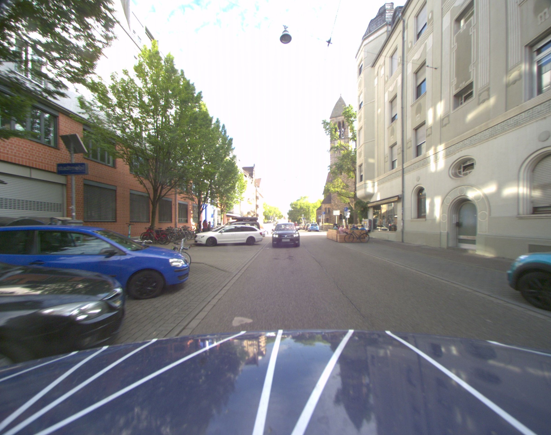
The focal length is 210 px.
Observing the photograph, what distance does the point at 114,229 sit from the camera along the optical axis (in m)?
14.7

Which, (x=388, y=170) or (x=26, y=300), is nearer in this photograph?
(x=26, y=300)

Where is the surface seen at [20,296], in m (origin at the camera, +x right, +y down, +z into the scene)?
(-2.73, 0.85, 2.28)

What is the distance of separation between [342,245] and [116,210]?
16.2 meters

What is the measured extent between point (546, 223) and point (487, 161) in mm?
3159

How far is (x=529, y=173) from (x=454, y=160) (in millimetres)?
3284

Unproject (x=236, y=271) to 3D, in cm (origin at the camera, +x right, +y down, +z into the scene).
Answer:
(-139, 194, 748)

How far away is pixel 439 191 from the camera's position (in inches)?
431

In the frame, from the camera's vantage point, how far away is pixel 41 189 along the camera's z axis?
1068cm

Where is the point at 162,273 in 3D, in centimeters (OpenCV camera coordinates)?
(-229, 115, 426)

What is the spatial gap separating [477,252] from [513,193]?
104 inches

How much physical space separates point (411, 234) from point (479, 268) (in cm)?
648

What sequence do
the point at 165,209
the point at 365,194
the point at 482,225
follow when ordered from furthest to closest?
1. the point at 165,209
2. the point at 365,194
3. the point at 482,225

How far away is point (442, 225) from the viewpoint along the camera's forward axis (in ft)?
34.9

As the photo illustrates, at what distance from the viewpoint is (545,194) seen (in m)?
6.61

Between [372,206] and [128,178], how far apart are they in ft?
67.3

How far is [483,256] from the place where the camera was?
27.2 feet

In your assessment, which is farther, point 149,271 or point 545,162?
point 545,162

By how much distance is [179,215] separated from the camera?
2371cm

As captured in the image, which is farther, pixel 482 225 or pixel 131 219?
pixel 131 219

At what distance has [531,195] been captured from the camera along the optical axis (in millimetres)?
6929

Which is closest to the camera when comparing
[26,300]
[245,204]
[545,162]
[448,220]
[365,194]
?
[26,300]

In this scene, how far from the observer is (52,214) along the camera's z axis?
438 inches
